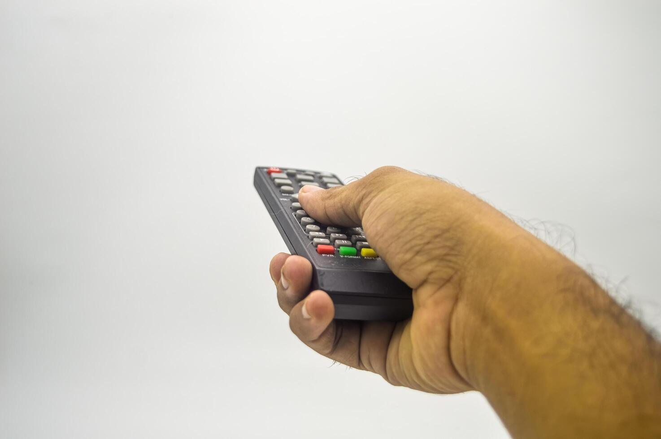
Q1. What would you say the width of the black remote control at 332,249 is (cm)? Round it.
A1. 4

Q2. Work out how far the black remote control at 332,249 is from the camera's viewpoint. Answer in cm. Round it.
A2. 50

